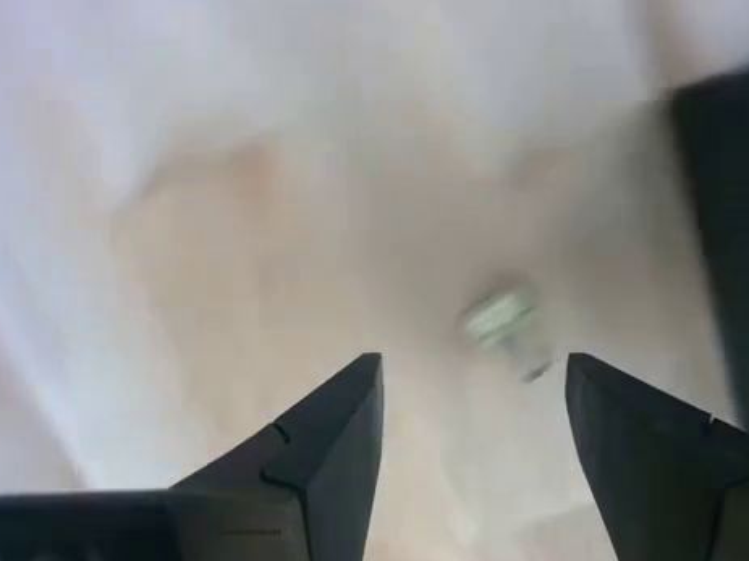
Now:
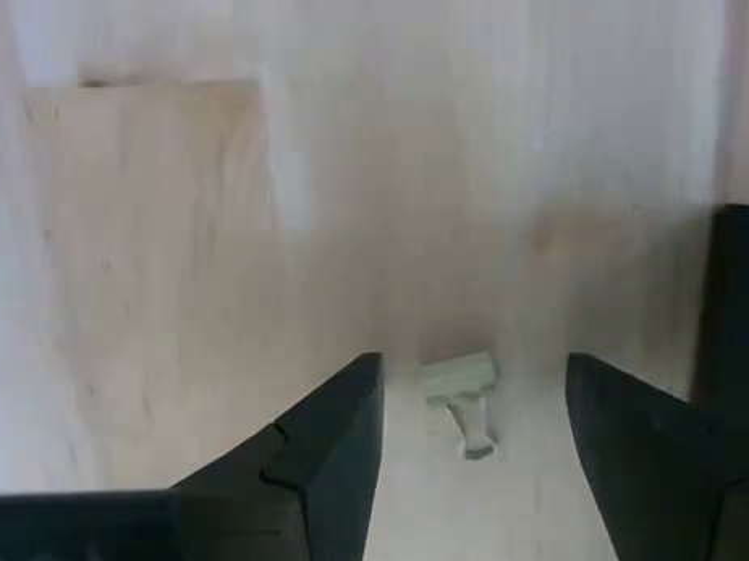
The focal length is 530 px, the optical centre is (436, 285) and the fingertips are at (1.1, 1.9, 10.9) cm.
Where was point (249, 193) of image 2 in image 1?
[287, 224]
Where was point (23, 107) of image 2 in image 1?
[111, 218]
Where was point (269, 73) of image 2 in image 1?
[273, 126]
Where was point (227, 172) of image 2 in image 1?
[265, 213]
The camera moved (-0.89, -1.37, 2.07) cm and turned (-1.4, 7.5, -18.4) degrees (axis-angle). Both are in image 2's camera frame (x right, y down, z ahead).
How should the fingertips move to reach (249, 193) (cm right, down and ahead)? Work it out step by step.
Match in image 1: (287, 224)
Lens distortion: small
With the camera's turn undone = (287, 224) rotated by (1.4, -7.5, 18.4) degrees = (240, 151)
Parallax in y = 151 − 193 = -42 px
Pixels from centre = 151 − 285 = -134 px
Depth = (focal length × move down − pixels from centre × move ahead) / parallax = (530 × (-1.37) − (-134) × 2.07) / (-42) = (-726.1 − (-277.38)) / (-42) = -448.72 / (-42) = 10.7 cm
Right of the camera = (x − centre x) × depth / focal length = (249 − 436) × 10.7 / 530 = -3.8 cm
Down from the camera = (y − centre y) × depth / focal length = (193 − 285) × 10.7 / 530 = -1.9 cm
Offset = (right, down, depth) − fingertips = (-3.8, -1.9, 10.7) − (1.1, 1.9, 10.9) = (-4.9, -3.8, -0.2) cm
If I closed now, would that point be between the fingertips? no
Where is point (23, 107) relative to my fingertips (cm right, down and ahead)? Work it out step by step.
Match in image 1: (111, 218)
Lens distortion: small
With the camera's turn undone = (111, 218) rotated by (1.4, -7.5, 18.4) degrees = (51, 77)
Parallax in y = 77 − 107 = -30 px
Pixels from centre = 77 − 285 = -208 px
Depth = (focal length × move down − pixels from centre × move ahead) / parallax = (530 × (-1.37) − (-208) × 2.07) / (-30) = (-726.1 − (-430.56)) / (-30) = -295.54 / (-30) = 9.9 cm
Right of the camera = (x − centre x) × depth / focal length = (23 − 436) × 9.9 / 530 = -7.7 cm
Down from the camera = (y − centre y) × depth / focal length = (107 − 285) × 9.9 / 530 = -3.3 cm
Offset = (right, down, depth) − fingertips = (-7.7, -3.3, 9.9) − (1.1, 1.9, 10.9) = (-8.8, -5.2, -1.0) cm
If I closed now, would that point be between the fingertips? no
